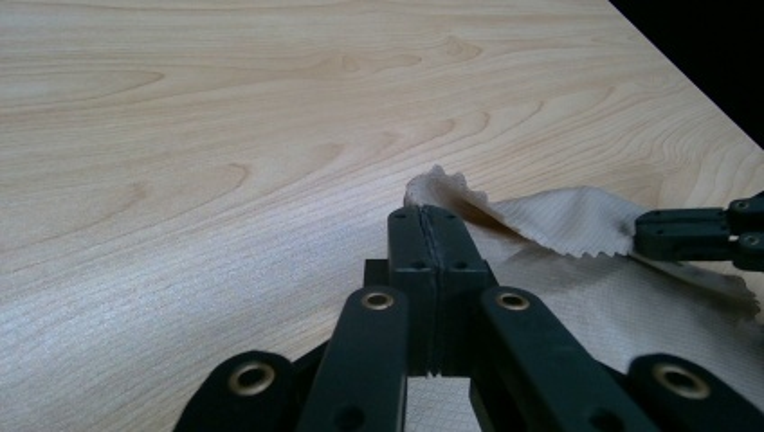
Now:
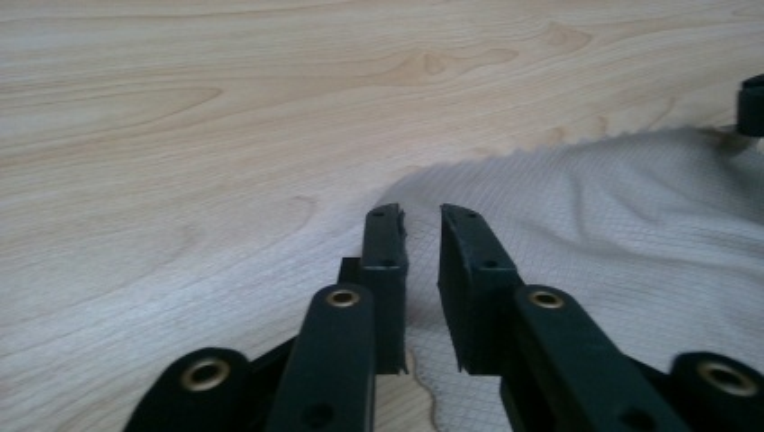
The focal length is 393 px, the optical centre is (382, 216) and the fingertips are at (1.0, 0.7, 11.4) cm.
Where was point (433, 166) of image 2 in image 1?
[347, 144]
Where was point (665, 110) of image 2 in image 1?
[535, 110]
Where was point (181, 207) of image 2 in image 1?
[131, 169]
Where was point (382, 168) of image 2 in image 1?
[305, 144]
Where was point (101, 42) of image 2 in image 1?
[45, 25]
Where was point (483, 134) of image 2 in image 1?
[389, 121]
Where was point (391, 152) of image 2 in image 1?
[313, 132]
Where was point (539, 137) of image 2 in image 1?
[435, 126]
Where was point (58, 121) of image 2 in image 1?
[7, 92]
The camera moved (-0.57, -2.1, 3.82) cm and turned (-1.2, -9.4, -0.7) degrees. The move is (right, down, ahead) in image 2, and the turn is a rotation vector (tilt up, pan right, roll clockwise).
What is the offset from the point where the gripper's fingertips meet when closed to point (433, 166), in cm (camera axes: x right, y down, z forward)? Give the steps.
Same point in image 1: (347, 144)
Lens distortion: small
With the camera's turn undone = (347, 144) rotated by (1.2, 9.4, 0.7) degrees = (413, 135)
Disparity in y = 135 − 166 = -31 px
Pixels from centre = 135 − 216 = -81 px
Depth = (focal length × move down − pixels from centre × move ahead) ÷ disparity = (393 × (-2.1) − (-81) × 3.82) ÷ (-31) = (-825.3 − (-309.42)) ÷ (-31) = -515.88 ÷ (-31) = 16.6 cm
Right of the camera = (x − centre x) × depth ÷ focal length = (433 − 382) × 16.6 ÷ 393 = 2.2 cm
Down from the camera = (y − centre y) × depth ÷ focal length = (166 − 216) × 16.6 ÷ 393 = -2.1 cm
From the fingertips = (right, down, depth) − fingertips = (2.2, -2.1, 16.6) − (1.0, 0.7, 11.4) = (1.2, -2.8, 5.2) cm
Would the fingertips close on that exact spot? no
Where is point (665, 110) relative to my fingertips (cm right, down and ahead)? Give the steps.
Same point in image 1: (535, 110)
Lens distortion: small
With the camera's turn undone = (535, 110) rotated by (1.2, 9.4, 0.7) degrees = (618, 94)
Disparity in x = 618 − 665 = -47 px
Pixels from centre = 618 − 382 = 236 px
Depth = (focal length × move right − pixels from centre × move ahead) ÷ disparity = (393 × (-0.57) − 236 × 3.82) ÷ (-47) = (-224.01 − 901.52) ÷ (-47) = -1125.53 ÷ (-47) = 23.9 cm
Right of the camera ≈ 17.4 cm
Down from the camera ≈ -6.6 cm
From the fingertips = (right, down, depth) − fingertips = (17.4, -6.6, 23.9) − (1.0, 0.7, 11.4) = (16.4, -7.3, 12.5) cm
Would the fingertips close on that exact spot? no
